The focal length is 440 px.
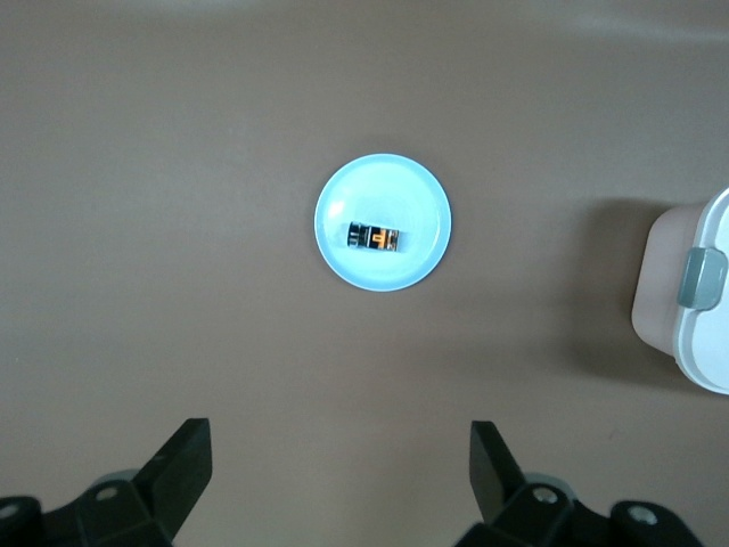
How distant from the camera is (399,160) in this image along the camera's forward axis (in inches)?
23.43

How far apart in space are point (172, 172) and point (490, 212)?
44.9cm

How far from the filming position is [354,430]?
2.117 feet

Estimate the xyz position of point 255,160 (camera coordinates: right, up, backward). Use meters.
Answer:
(-0.157, 0.165, -0.614)

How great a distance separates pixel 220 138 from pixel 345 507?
56.6cm

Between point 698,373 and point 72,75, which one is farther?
point 72,75

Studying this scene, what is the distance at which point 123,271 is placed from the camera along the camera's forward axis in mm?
631

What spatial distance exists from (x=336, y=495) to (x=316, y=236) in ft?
1.260

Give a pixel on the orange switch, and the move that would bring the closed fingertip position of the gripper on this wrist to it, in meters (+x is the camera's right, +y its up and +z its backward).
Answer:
(376, 238), offset (0.021, 0.115, -0.421)

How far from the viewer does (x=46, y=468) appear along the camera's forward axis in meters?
0.660

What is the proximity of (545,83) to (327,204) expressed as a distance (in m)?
0.339

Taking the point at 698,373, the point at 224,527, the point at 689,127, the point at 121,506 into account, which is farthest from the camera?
the point at 224,527

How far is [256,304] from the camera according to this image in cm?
63.2

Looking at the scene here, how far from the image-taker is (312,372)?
2.096ft

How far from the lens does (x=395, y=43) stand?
59.6 centimetres

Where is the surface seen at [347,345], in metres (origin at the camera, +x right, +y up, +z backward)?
(-0.029, -0.097, -0.634)

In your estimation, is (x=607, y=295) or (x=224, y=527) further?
(x=224, y=527)

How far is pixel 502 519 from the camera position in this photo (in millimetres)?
94

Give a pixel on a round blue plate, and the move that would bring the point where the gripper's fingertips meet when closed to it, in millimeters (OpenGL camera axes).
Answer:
[387,181], offset (37, 195, -445)
